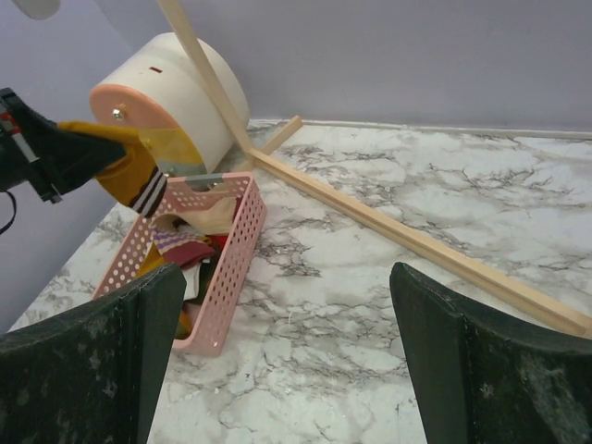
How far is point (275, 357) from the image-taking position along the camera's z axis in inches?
19.05

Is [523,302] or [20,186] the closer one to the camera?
[523,302]

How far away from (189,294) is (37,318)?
0.375 m

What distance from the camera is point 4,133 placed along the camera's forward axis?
1.016 ft

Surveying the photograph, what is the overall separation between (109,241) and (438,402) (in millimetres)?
784

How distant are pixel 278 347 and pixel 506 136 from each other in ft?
1.611

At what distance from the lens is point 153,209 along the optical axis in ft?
1.564

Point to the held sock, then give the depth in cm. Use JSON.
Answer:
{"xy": [129, 171], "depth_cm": 43.4}

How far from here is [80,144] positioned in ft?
1.238

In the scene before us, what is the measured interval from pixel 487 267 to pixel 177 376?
0.437 m

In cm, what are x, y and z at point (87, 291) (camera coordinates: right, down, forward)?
(-40.0, 12.7, 68.0)

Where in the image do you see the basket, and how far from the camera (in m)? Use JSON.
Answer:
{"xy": [236, 250], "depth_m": 0.546}

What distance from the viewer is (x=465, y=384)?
8.2 cm

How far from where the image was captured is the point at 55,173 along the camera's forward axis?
36.1cm

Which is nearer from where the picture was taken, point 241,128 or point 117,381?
point 117,381

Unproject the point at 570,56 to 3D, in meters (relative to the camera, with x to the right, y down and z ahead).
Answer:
(0.367, -0.227, 0.484)

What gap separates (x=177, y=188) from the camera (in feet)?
2.205

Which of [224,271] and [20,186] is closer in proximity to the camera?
[224,271]

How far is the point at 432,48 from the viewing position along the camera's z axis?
55.4 cm
